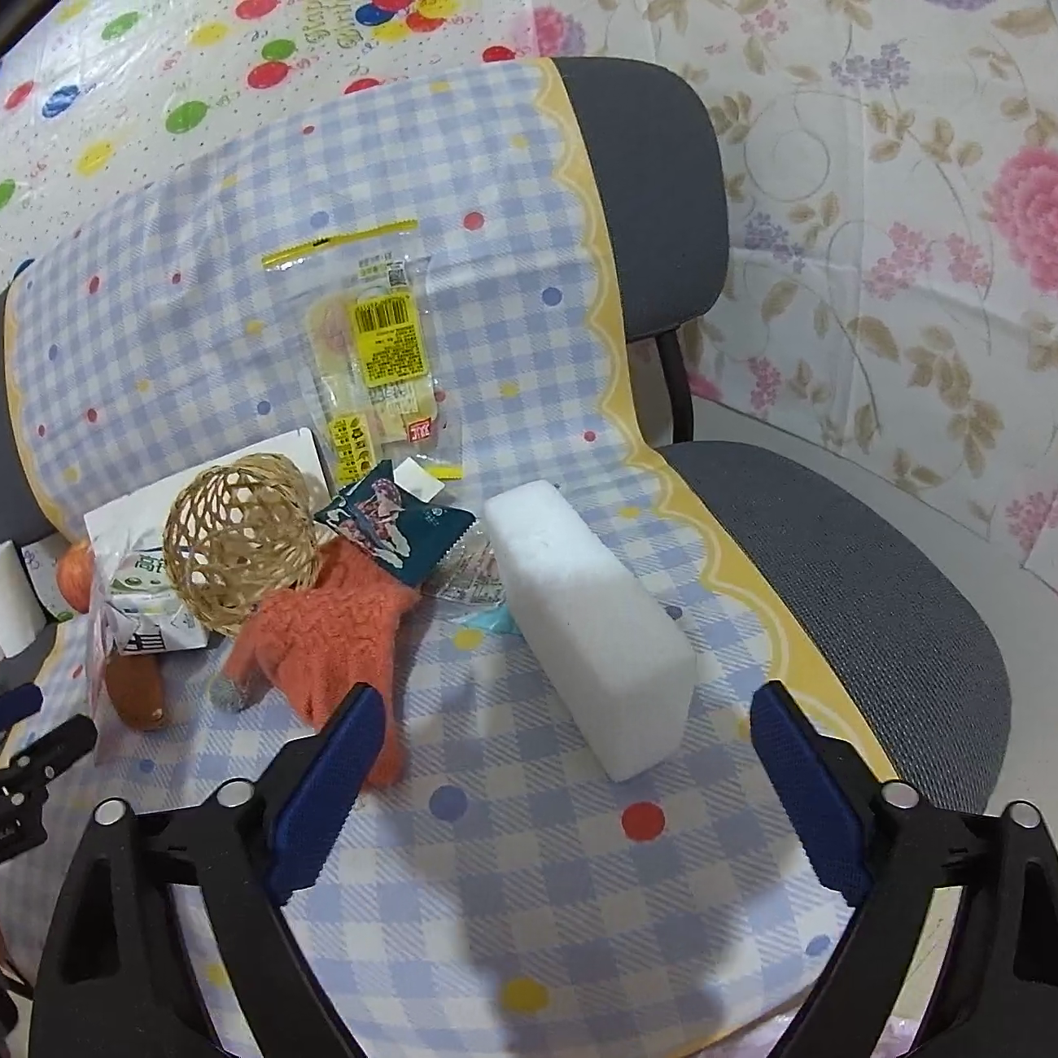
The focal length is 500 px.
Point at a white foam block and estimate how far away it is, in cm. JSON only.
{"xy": [586, 619], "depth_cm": 14.6}
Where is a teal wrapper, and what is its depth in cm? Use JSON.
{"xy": [399, 530], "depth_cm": 24.4}
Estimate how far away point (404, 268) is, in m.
0.301
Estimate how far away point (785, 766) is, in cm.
8.8
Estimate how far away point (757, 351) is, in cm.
46.4
